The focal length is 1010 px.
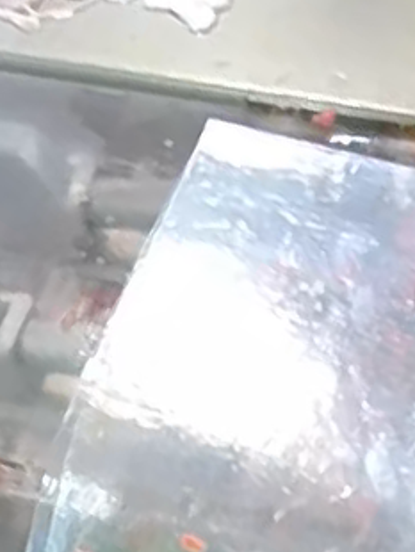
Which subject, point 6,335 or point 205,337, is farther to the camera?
point 6,335

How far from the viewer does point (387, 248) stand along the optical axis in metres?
0.42

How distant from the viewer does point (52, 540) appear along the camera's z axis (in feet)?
1.15

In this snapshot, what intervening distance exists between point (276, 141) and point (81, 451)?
191mm

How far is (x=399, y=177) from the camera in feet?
1.50

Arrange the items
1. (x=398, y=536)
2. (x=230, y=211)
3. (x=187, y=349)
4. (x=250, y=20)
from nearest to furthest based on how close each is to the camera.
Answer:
(x=398, y=536) < (x=187, y=349) < (x=230, y=211) < (x=250, y=20)

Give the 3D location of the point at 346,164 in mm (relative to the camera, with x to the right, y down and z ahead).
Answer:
(61, -48, 460)

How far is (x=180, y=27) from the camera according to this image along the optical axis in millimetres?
597

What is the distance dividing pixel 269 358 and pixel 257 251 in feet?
0.18

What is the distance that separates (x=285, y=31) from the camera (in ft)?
1.99

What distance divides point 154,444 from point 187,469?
0.01 metres

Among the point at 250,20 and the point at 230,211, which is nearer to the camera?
the point at 230,211

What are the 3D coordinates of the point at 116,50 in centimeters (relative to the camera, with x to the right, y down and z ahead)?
(-5.1, -12.5, 58.5)

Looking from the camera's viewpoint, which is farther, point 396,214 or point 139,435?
point 396,214

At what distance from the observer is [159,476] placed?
346 mm

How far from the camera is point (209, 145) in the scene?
45.9cm

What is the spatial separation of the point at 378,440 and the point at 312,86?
27.4 centimetres

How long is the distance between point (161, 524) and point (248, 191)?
6.15 inches

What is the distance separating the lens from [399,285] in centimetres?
40.6

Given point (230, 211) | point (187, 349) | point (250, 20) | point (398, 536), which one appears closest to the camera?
point (398, 536)

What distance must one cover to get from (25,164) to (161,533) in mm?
234

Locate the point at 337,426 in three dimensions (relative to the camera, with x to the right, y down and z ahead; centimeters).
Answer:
(4.6, 5.3, 35.7)

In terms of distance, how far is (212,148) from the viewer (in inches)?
18.04
